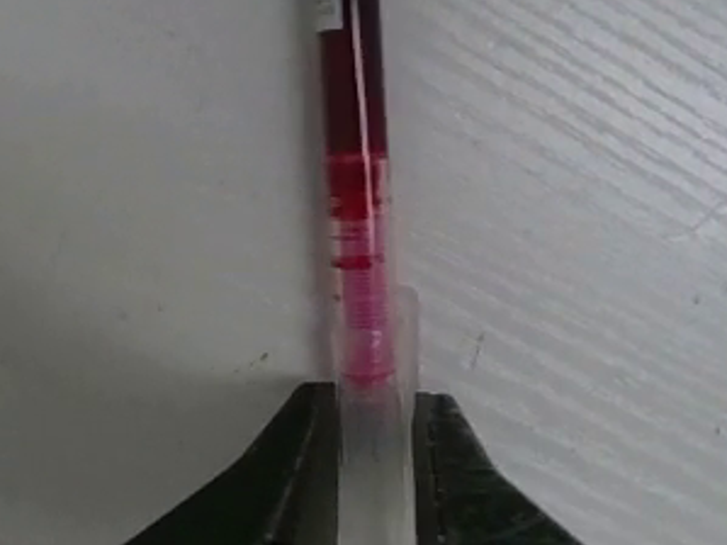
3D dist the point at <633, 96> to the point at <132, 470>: 10.0 centimetres
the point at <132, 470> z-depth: 15.2 centimetres
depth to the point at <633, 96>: 15.1 centimetres
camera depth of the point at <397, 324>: 15.1 centimetres
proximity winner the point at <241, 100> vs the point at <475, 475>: The point at <475, 475>
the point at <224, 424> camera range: 15.2 centimetres
